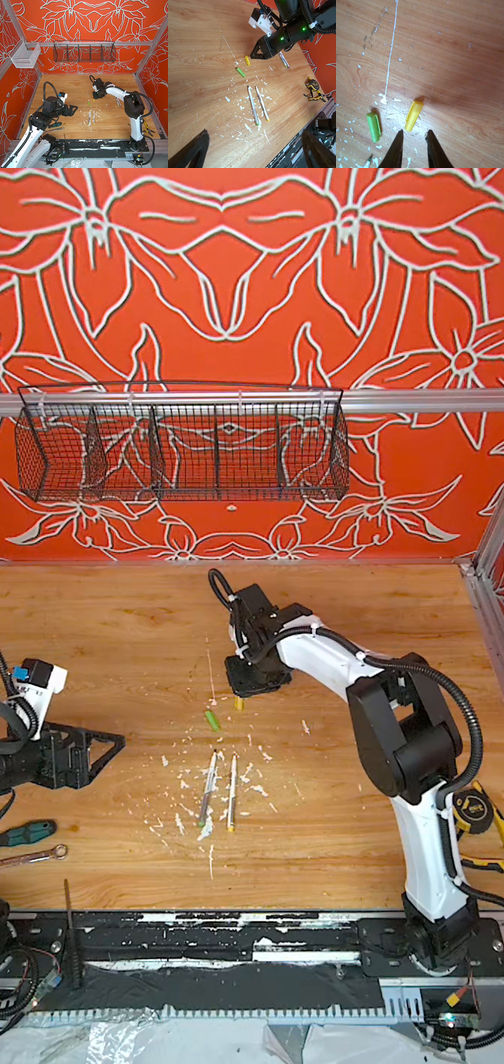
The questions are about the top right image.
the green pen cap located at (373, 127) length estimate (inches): 1.7
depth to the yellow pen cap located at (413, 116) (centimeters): 12.0
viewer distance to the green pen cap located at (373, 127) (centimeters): 13.8
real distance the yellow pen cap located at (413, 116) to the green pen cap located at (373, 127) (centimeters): 6.5
